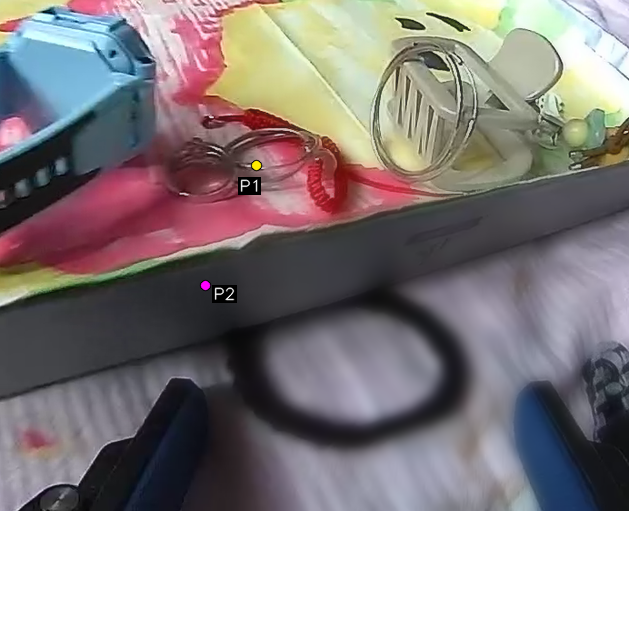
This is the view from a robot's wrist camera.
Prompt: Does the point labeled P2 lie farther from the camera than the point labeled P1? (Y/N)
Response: N

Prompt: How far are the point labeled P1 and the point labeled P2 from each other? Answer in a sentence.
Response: A straight line from the point labeled P1 to the point labeled P2 would be 7.0 cm long.

